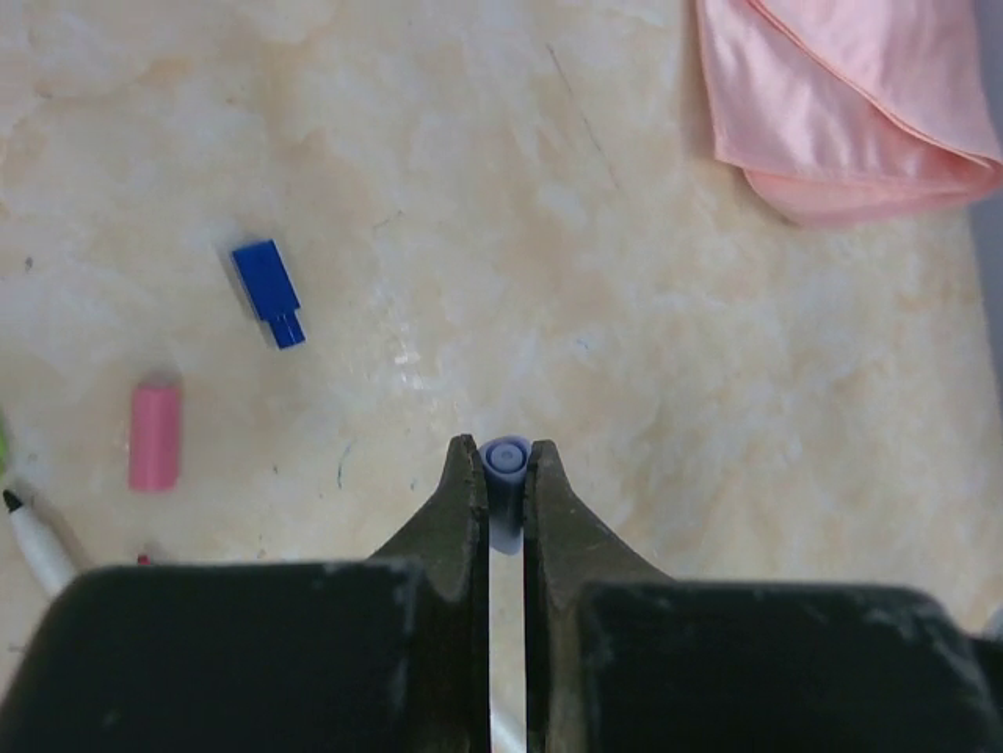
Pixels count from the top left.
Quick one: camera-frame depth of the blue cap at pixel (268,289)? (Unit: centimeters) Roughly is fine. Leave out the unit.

19

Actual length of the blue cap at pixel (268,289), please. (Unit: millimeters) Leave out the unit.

33

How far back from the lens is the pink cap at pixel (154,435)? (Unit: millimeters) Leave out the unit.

180

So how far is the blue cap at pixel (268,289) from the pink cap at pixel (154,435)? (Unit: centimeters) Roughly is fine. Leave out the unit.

5

